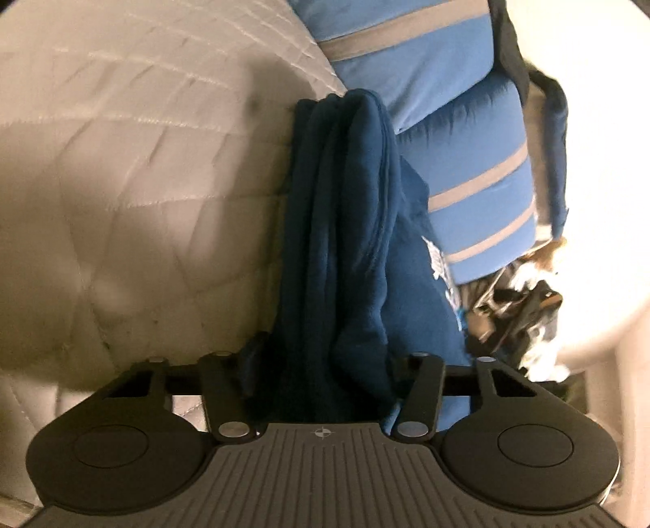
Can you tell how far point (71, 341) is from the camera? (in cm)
Roughly 7.1 cm.
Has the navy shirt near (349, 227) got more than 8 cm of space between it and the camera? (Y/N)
Y
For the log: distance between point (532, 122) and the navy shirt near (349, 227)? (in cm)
approx 76.2 cm
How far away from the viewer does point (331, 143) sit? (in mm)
196 mm, roughly.
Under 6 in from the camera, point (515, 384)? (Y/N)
Y
